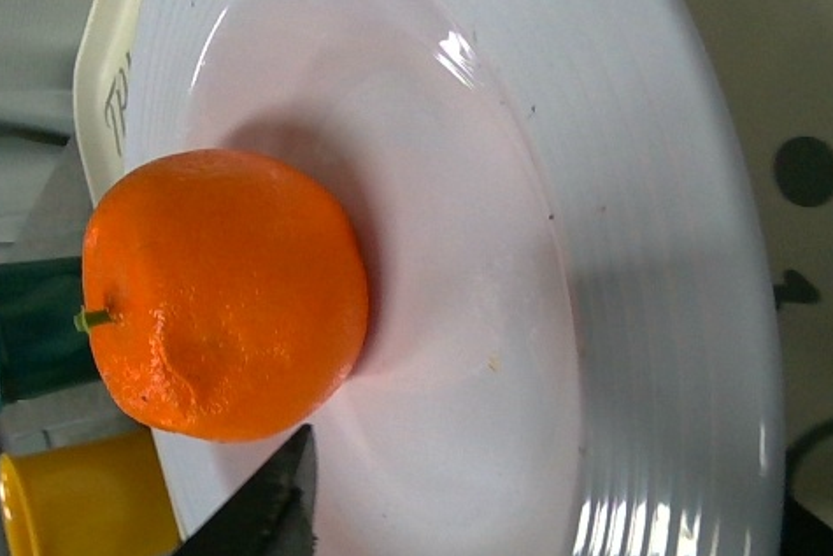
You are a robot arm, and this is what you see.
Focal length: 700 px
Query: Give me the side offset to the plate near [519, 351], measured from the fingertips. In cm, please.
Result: 1.1 right
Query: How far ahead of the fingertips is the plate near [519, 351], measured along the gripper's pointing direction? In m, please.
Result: 0.042
